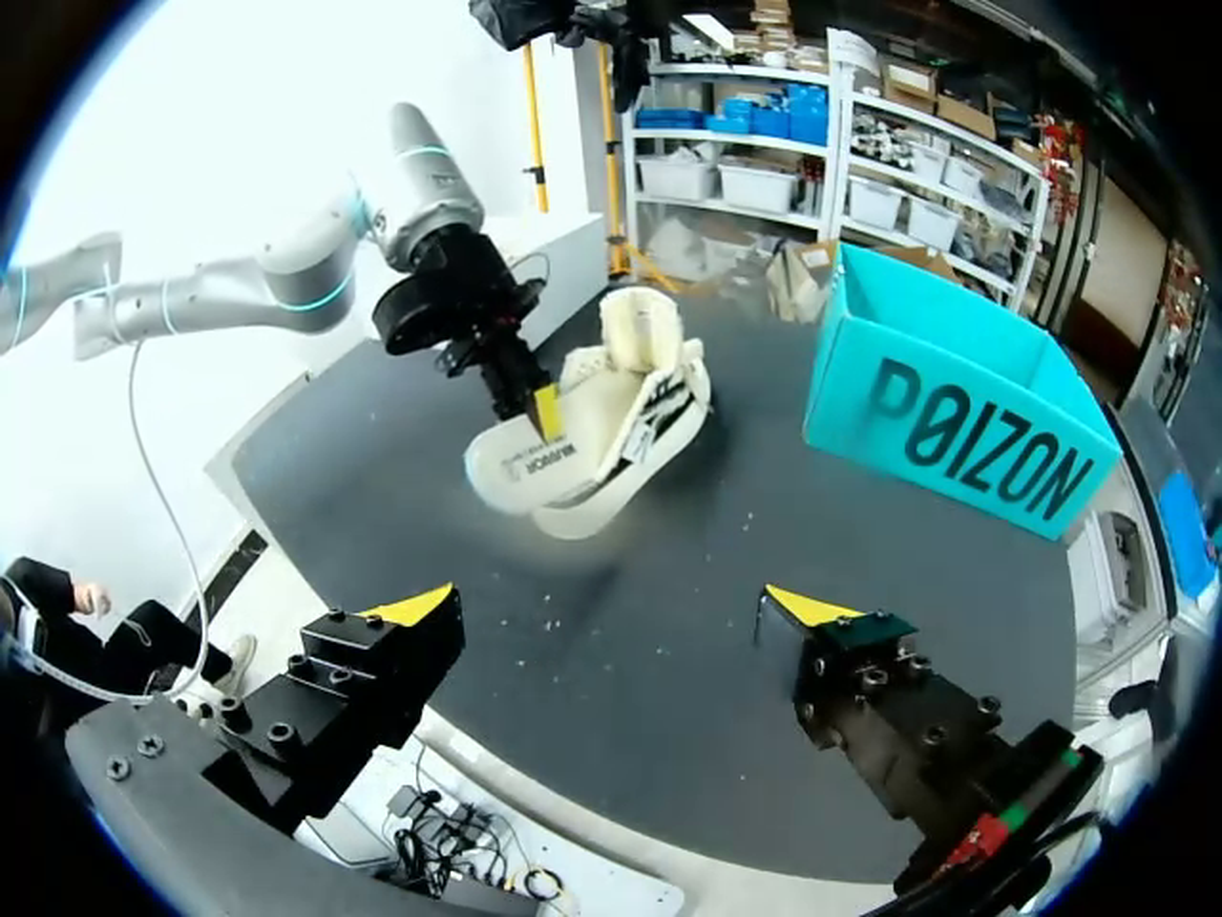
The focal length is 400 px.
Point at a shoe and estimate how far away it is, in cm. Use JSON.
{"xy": [655, 383], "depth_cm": 32.1}
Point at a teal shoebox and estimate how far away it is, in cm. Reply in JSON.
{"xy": [940, 390], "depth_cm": 27.1}
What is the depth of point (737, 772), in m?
0.195
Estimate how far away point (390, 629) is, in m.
0.071
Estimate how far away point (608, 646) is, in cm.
27.0
